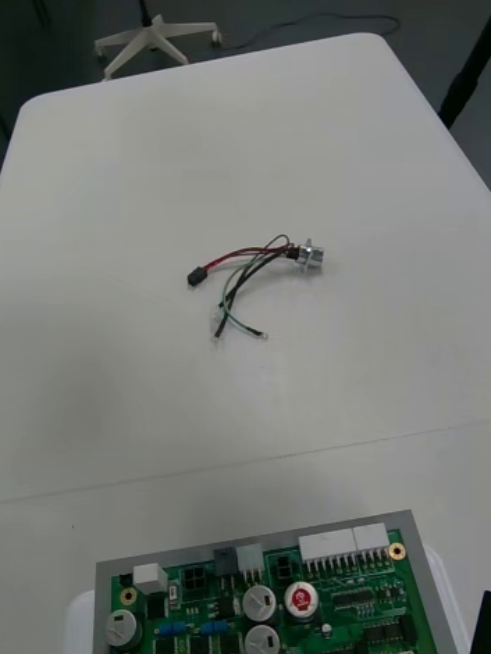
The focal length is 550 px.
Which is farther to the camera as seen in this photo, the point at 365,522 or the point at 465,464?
the point at 465,464

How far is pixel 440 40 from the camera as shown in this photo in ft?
8.727

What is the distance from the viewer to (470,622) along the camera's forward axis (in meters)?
0.405

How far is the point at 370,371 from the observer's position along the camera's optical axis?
570 mm

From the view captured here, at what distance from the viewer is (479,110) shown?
2258 millimetres

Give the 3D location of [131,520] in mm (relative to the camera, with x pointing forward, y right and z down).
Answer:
(494, -104, 177)

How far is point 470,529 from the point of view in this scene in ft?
1.481

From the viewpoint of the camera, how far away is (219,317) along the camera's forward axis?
0.646 metres

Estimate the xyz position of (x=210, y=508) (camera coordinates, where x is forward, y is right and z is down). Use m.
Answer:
(0.492, -0.032, 0.166)

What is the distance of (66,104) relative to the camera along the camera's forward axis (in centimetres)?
106.3

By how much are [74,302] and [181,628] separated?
477 millimetres

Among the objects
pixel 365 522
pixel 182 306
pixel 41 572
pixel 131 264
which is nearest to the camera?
pixel 365 522

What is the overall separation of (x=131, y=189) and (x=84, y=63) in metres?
2.468

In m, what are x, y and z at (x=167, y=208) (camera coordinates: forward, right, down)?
(0.794, -0.112, -0.170)

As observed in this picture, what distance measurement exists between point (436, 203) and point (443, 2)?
110.38 inches

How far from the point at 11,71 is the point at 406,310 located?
305.6cm

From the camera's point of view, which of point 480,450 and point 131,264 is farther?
point 131,264

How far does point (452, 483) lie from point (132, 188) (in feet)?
2.020

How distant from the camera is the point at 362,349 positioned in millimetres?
591

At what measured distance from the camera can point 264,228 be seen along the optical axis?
73.9cm

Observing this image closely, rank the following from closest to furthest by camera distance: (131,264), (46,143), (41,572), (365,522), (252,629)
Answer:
(252,629), (365,522), (41,572), (131,264), (46,143)

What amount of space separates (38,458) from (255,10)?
325.0 cm

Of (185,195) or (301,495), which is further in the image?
(185,195)
